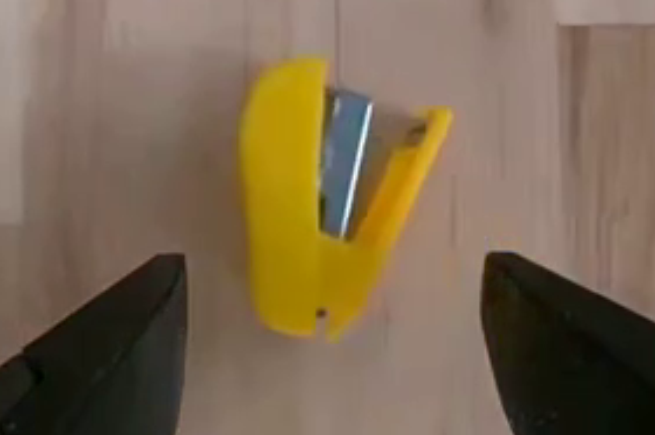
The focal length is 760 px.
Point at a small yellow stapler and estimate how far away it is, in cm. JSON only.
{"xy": [335, 155], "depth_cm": 11.1}
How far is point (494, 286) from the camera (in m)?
0.101
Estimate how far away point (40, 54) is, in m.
0.124
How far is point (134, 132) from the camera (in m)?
0.124
